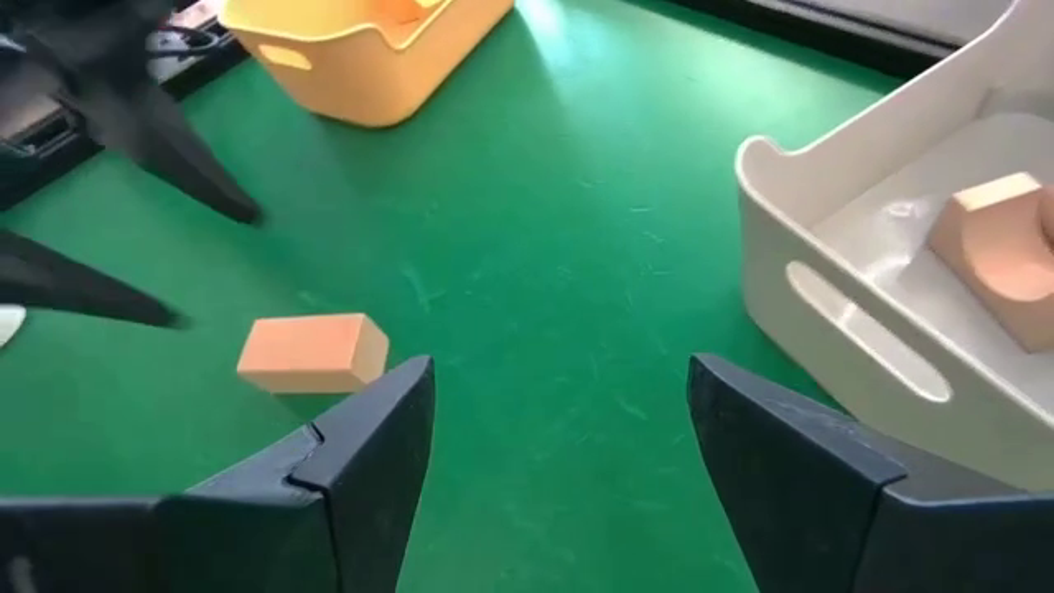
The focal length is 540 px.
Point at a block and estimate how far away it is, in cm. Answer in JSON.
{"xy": [320, 353], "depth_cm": 24.2}
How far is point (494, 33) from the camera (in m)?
0.409
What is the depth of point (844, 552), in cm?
6.3
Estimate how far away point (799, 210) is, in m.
0.230
